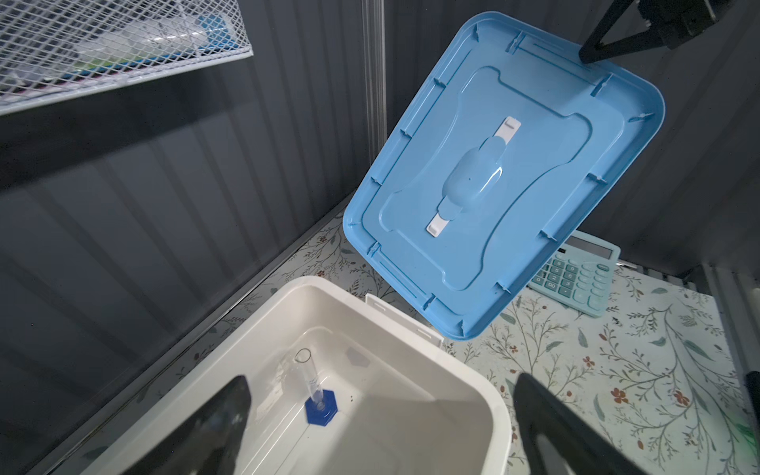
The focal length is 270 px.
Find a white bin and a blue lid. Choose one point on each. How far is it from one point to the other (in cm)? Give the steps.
White bin: pixel (423, 416), depth ≈ 28.0 cm
Blue lid: pixel (521, 131), depth ≈ 32.2 cm
Offset in the image plane ≈ 32.1 cm
Depth offset = 32.2 − 28.0 = 4.2 cm
Distance = √(offset in the image plane² + depth offset²) = √(32.1² + 4.2²) = 32.4 cm
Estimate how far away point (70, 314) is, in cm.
32.4
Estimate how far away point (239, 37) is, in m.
0.270
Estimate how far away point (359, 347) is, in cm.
29.4
